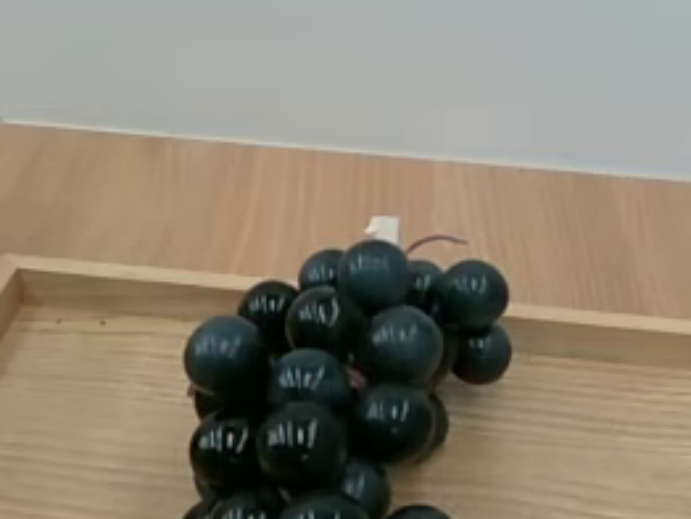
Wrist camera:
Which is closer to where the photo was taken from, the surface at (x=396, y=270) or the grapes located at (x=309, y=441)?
The grapes located at (x=309, y=441).

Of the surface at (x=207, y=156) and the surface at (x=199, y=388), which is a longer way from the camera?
It would be the surface at (x=207, y=156).

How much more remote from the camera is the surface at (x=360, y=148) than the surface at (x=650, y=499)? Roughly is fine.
Approximately 20 centimeters.

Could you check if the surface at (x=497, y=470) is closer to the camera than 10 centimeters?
no

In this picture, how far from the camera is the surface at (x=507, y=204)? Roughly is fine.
Its depth is about 45 centimeters.

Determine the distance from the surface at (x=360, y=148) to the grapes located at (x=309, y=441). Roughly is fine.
Straight line: 27 centimeters.

